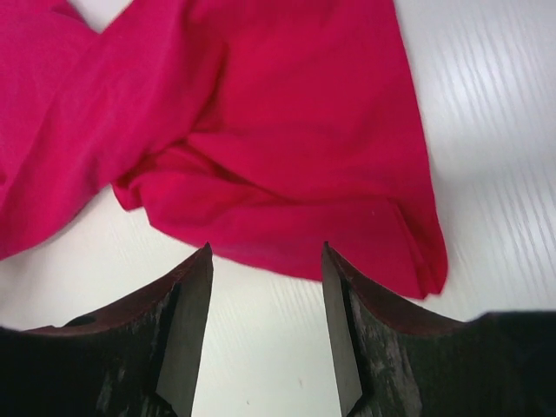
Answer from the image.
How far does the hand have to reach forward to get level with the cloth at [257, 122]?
Around 119 mm
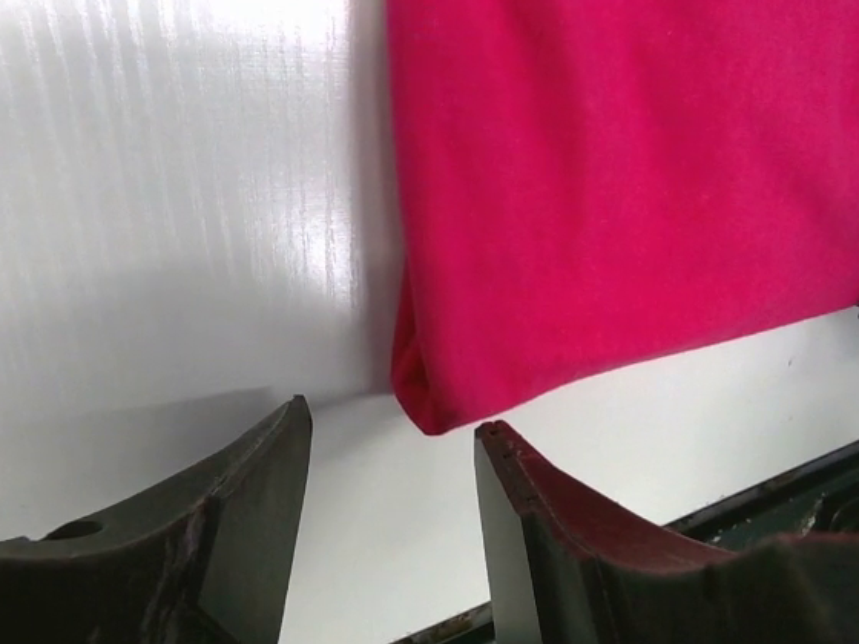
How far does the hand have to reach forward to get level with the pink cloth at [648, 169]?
Around 64 mm
